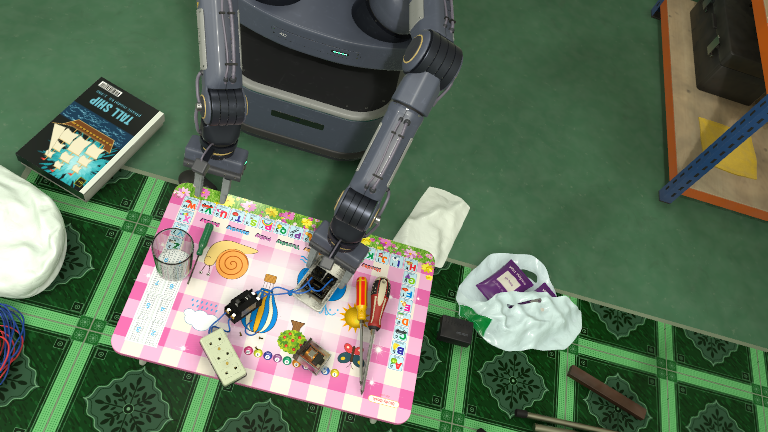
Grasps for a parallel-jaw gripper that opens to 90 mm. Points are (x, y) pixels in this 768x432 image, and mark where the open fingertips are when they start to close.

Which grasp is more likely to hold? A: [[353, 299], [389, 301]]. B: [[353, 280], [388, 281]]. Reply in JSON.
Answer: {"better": "A", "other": "off_balance"}

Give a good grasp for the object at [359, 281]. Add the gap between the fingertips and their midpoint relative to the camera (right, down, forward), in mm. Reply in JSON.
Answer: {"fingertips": [[353, 311], [386, 313]], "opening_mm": 71, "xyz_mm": [-30, 204, 1422]}

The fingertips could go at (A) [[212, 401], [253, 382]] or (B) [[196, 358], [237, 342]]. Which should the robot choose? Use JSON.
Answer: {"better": "B", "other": "slips"}

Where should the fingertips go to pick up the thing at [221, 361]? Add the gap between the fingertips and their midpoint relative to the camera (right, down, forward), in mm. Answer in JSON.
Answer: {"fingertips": [[206, 369], [238, 351]], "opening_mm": 69, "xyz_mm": [-312, 280, 1299]}

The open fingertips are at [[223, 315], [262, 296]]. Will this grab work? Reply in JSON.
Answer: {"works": true}

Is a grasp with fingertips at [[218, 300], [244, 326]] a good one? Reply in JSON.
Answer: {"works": true}

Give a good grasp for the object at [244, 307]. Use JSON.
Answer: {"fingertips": [[221, 311], [264, 300]]}

